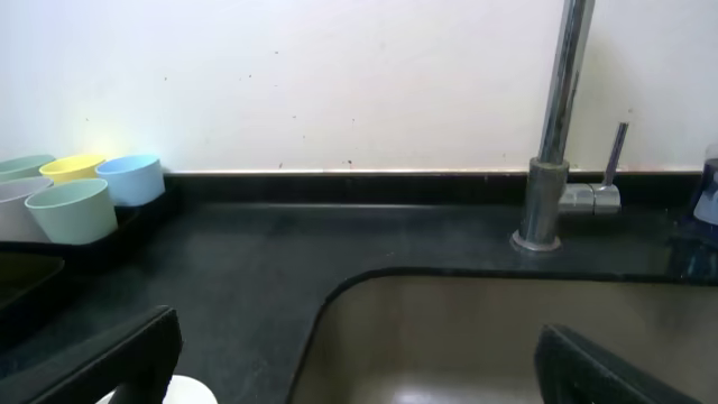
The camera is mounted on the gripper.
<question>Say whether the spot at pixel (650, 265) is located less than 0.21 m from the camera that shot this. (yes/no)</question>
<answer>no</answer>
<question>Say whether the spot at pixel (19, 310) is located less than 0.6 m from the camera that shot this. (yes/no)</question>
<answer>yes</answer>
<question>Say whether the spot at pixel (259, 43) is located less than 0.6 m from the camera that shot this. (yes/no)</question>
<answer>yes</answer>
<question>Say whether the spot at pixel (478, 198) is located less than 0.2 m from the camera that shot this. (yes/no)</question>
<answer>no</answer>
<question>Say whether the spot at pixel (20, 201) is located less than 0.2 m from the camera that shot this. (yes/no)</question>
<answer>no</answer>
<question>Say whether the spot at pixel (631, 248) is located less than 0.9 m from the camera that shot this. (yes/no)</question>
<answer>yes</answer>
